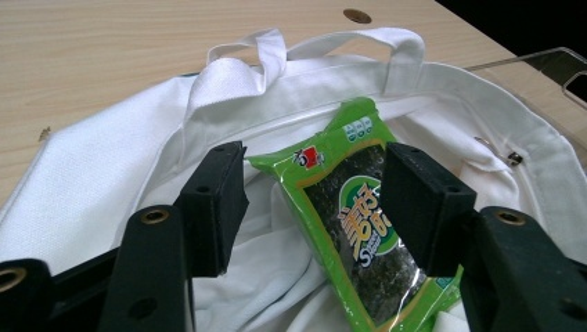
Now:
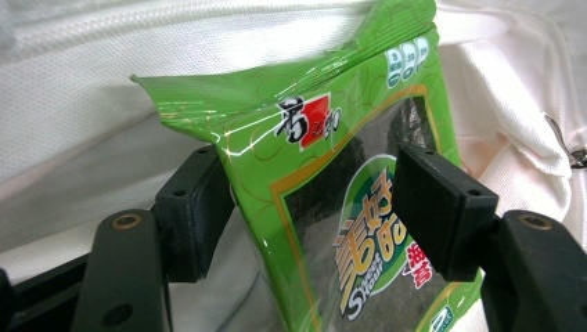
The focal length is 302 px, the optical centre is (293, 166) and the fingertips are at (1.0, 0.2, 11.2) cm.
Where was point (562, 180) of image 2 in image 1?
[504, 173]
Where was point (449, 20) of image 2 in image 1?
[389, 105]
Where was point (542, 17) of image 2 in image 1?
[444, 89]
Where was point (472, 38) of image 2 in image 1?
[412, 109]
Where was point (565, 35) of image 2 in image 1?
[462, 94]
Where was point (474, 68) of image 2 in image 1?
[421, 125]
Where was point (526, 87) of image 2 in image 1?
[459, 126]
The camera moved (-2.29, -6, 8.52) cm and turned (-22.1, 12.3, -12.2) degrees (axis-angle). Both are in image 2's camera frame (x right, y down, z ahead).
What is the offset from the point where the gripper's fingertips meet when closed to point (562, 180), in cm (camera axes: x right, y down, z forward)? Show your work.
Same point in image 1: (504, 173)
Lens distortion: small
With the camera's turn undone = (504, 173) rotated by (22.1, -12.3, 12.2) degrees = (431, 94)
Shift in x = 431 − 562 = -131 px
Pixels from centre = 431 − 293 = 138 px
Depth = (focal length × move right − pixels from centre × move ahead) / shift = (302 × (-2.29) − 138 × 8.52) / (-131) = (-691.58 − 1175.76) / (-131) = -1867.34 / (-131) = 14.3 cm
Right of the camera ≈ 12.9 cm
Down from the camera ≈ 0.7 cm
From the fingertips = (right, down, depth) − fingertips = (12.9, 0.7, 14.3) − (1.0, 0.2, 11.2) = (11.9, 0.5, 3.1) cm
Between the fingers? no
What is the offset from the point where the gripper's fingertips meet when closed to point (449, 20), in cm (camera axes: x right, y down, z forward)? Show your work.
Same point in image 1: (389, 105)
Lens distortion: small
With the camera's turn undone = (389, 105) rotated by (22.1, -12.3, 12.2) degrees = (355, -7)
Shift in x = 355 − 449 = -94 px
Pixels from centre = 355 − 293 = 62 px
Depth = (focal length × move right − pixels from centre × move ahead) / shift = (302 × (-2.29) − 62 × 8.52) / (-94) = (-691.58 − 528.24) / (-94) = -1219.82 / (-94) = 13.0 cm
Right of the camera = (x − centre x) × depth / focal length = (449 − 293) × 13.0 / 302 = 6.7 cm
Down from the camera = (y − centre y) × depth / focal length = (20 − 166) × 13.0 / 302 = -6.3 cm
From the fingertips = (right, down, depth) − fingertips = (6.7, -6.3, 13.0) − (1.0, 0.2, 11.2) = (5.7, -6.5, 1.8) cm
Between the fingers? no
